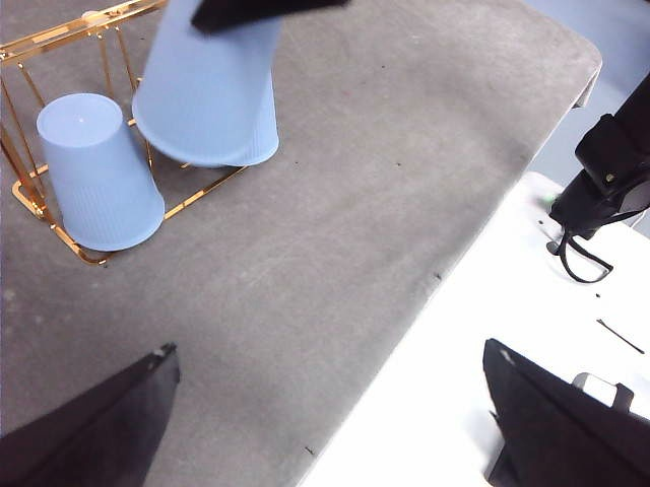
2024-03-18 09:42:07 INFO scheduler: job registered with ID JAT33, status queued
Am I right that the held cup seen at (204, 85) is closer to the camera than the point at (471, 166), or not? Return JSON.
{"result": true}
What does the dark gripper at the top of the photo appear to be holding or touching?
It appears to be holding a light blue, upside-down cup.
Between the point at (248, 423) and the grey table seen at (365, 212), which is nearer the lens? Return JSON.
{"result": "point at (248, 423)"}
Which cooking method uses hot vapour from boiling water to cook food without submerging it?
Steaming
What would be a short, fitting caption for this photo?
Robot handling light blue cups
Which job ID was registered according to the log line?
The registered job ID was JAT33.
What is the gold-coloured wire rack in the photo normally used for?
It is normally used for holding or storing household items neatly.
